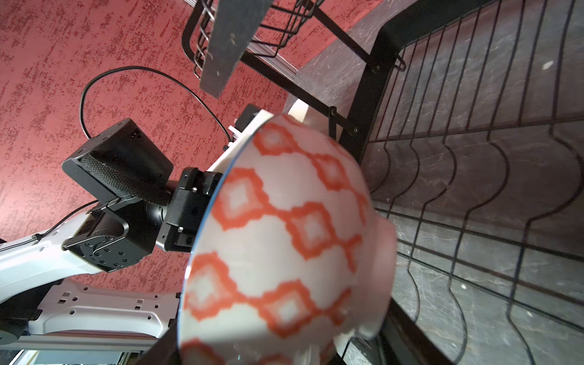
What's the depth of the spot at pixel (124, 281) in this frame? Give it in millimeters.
634
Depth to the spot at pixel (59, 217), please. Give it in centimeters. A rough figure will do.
56
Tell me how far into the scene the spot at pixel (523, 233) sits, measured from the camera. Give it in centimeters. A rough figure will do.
16
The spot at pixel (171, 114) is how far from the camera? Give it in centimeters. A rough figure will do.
68
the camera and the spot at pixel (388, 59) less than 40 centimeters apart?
yes
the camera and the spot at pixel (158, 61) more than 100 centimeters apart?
no
